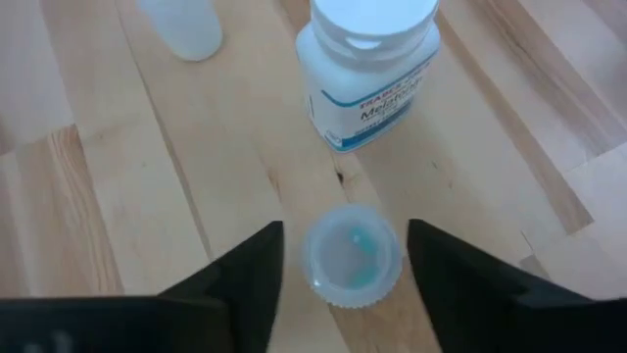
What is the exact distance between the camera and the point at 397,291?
149 millimetres

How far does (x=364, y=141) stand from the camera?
0.534ft

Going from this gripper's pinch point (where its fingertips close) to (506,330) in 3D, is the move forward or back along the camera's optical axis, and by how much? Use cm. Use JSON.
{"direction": "back", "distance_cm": 5.0}

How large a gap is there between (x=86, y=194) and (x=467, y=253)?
18.6 centimetres

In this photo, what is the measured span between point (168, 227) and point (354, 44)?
12.8 cm

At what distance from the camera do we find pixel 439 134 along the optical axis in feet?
0.551

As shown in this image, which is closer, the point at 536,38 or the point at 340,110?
the point at 340,110

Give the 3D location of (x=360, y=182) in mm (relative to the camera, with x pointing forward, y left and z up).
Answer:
(164, -22, -1)

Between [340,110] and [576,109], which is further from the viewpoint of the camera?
[576,109]

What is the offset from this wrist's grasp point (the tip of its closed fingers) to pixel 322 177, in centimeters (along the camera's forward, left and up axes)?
(5.6, 0.7, 2.0)

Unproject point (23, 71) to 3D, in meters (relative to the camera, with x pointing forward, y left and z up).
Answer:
(0.193, 0.181, 0.067)

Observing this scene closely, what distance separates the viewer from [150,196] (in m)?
0.168

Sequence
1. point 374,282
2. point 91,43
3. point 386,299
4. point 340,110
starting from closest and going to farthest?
point 374,282 → point 340,110 → point 386,299 → point 91,43

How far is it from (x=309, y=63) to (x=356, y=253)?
0.227ft

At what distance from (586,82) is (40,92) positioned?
0.313 m

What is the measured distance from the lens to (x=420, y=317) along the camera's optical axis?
0.146 m

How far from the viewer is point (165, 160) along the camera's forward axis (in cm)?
17.3

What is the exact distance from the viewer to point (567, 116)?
0.167 meters

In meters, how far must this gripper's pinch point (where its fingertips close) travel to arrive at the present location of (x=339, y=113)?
0.047

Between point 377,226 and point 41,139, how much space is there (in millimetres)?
199

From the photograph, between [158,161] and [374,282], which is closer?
[374,282]

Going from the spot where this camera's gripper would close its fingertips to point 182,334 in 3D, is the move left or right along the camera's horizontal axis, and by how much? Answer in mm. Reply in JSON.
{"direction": "left", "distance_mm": 28}

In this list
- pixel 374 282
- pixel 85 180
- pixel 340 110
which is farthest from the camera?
pixel 85 180

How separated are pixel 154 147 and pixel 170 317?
15.7cm

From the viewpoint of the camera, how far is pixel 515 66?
17.6 cm

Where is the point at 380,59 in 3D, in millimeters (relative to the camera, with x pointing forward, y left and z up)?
(99, -20, 38)

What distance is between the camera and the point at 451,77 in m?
0.177
